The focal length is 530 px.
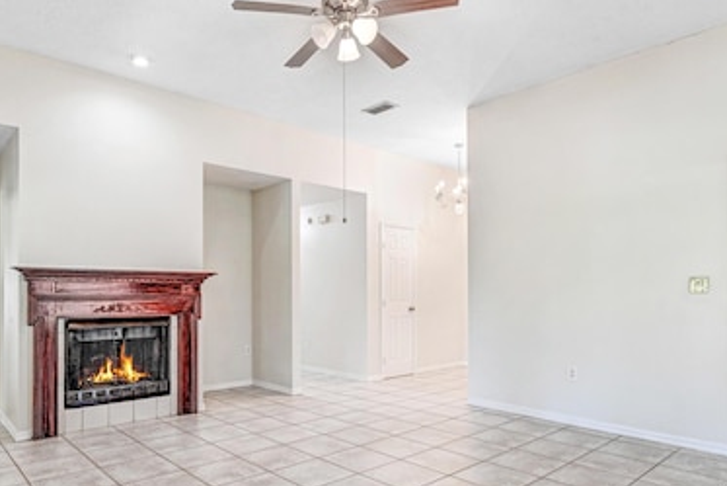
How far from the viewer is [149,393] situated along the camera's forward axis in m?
4.82

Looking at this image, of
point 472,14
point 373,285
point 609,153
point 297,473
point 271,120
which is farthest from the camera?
point 373,285

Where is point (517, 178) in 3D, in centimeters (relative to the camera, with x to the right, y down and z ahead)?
(148, -60, 540)

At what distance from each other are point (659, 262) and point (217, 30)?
3888 mm

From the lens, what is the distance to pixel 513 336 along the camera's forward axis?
5.28 m

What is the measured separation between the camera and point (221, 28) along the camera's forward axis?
4073 millimetres

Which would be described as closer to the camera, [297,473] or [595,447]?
[297,473]

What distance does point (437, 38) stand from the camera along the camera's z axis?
4.35 metres

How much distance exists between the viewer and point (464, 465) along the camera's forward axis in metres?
3.62

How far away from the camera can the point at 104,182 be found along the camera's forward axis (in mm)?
4688

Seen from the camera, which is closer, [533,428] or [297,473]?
[297,473]

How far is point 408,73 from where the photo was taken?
4.96 m

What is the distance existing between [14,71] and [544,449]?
5.15 metres

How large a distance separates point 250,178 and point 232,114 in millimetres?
784

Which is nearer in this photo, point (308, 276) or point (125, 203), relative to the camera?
point (125, 203)

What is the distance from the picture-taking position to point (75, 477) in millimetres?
3218

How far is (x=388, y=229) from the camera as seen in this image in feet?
24.6

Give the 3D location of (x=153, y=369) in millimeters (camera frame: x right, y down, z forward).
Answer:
(-2063, 1243, 4978)

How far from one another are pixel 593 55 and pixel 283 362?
174 inches

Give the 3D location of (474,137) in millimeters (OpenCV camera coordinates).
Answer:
(1136, -1073, 5794)

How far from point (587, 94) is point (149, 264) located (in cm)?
426

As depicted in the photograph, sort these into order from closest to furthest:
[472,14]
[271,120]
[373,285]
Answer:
[472,14]
[271,120]
[373,285]

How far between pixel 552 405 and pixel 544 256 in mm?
1375
